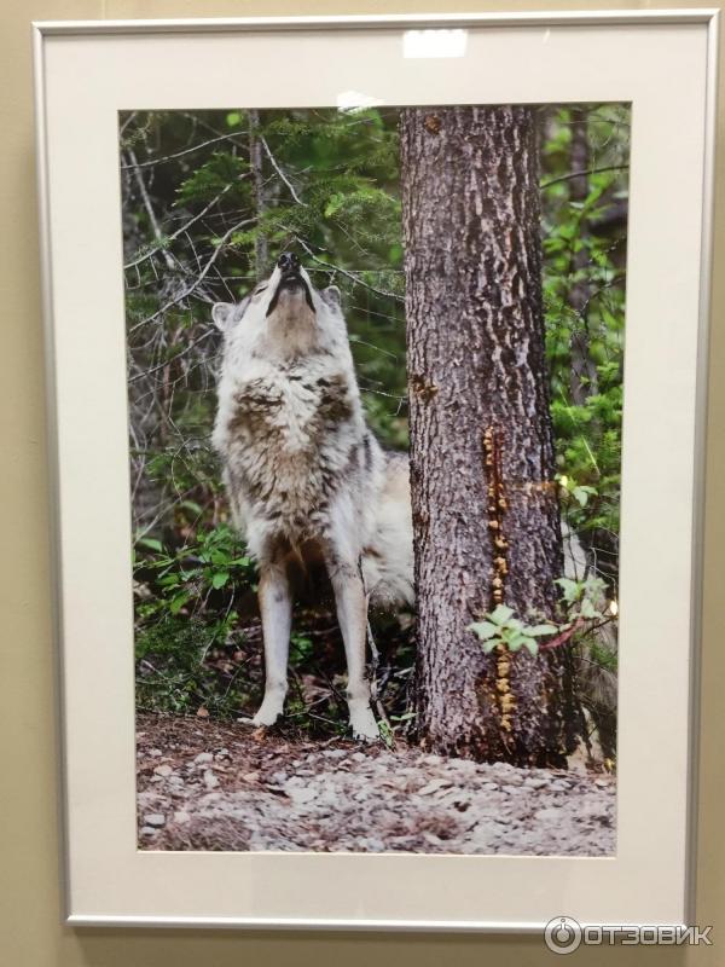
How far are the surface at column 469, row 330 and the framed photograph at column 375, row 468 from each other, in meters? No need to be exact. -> That's roughly 0.13 m.
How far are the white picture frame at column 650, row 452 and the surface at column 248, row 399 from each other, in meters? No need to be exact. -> That's roughly 0.31 m.
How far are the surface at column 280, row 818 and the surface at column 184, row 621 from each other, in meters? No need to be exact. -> That's roughly 0.17 m.
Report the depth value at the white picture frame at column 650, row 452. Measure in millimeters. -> It's about 761 mm away.
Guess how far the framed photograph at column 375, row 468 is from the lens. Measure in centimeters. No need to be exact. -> Estimated at 77 cm.
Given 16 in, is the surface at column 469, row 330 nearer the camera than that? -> no
